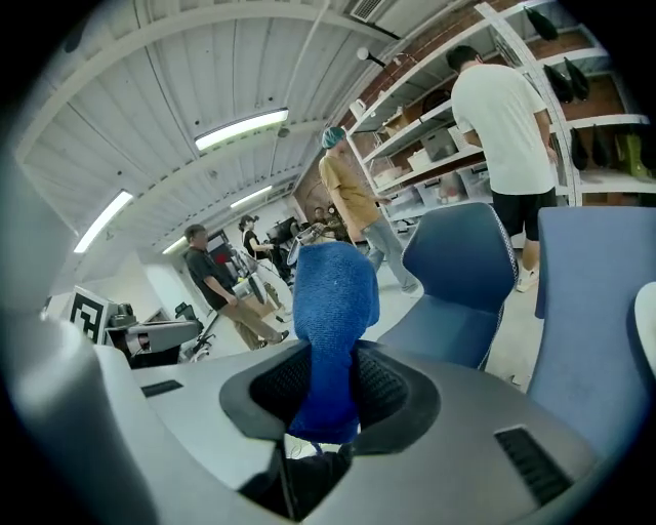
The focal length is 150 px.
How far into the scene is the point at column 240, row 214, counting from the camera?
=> 4625 mm
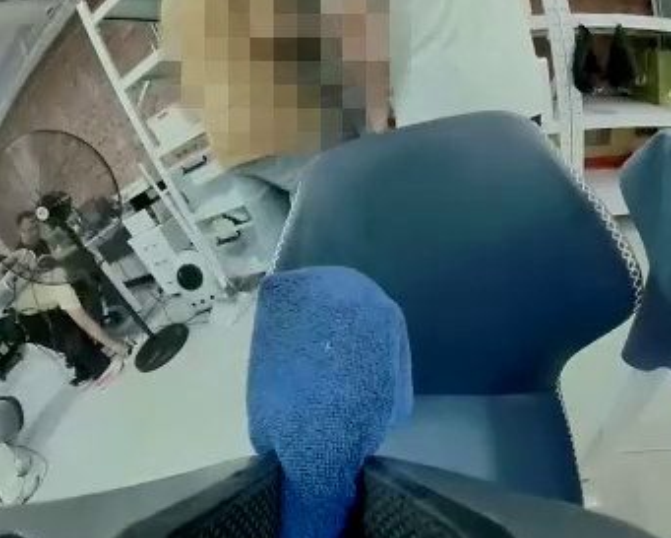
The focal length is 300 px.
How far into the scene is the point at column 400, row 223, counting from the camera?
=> 344 mm
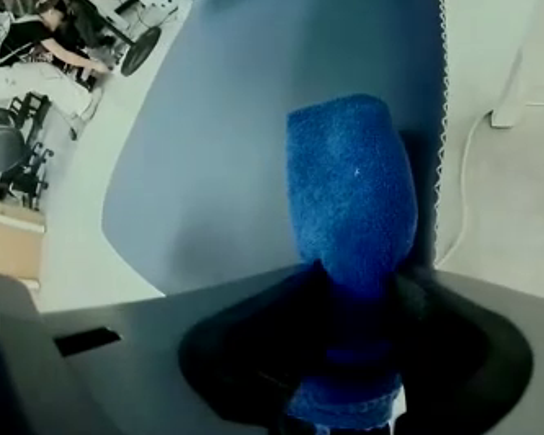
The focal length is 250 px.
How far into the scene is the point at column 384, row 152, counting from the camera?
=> 94 mm
